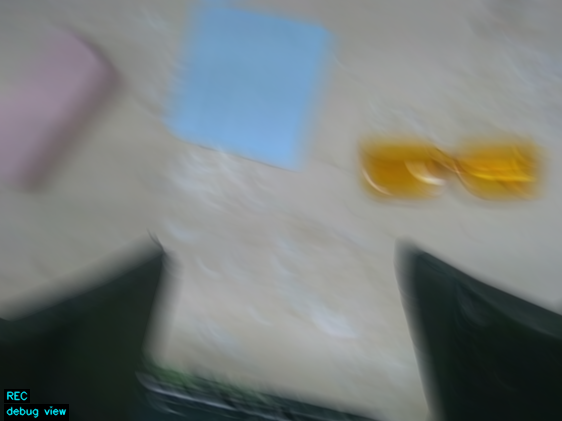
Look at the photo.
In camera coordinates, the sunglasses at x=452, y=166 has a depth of 0.34 metres.
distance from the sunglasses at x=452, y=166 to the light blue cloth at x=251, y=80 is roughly 0.20 metres
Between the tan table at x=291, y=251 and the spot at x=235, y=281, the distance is 0.07 metres.
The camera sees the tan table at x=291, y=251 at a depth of 0.39 metres.
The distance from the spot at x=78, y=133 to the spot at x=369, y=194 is 0.31 metres.
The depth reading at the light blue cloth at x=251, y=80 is 0.39 metres.
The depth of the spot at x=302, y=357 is 0.39 metres.
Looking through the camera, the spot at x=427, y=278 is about 0.13 metres away.
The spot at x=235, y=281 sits 0.40 metres from the camera.
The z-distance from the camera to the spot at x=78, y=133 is 0.42 metres.
